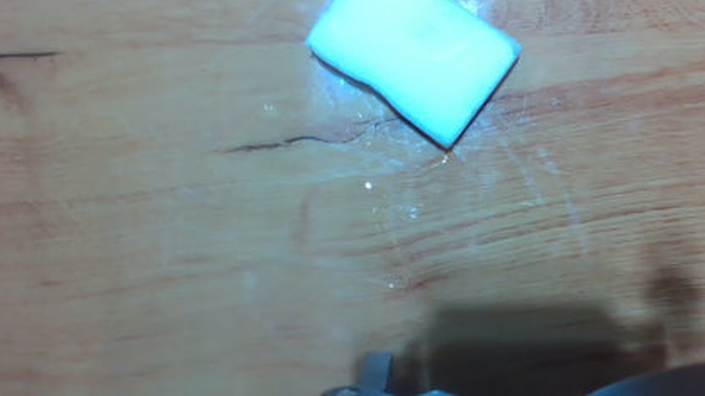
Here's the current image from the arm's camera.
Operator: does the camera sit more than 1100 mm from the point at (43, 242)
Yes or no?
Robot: no
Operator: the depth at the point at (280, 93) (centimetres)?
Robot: 43.0 cm
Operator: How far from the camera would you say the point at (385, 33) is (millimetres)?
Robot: 396 mm
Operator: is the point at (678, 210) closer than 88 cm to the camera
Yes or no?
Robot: yes
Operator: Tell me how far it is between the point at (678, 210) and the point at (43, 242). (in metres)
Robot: 0.354 m
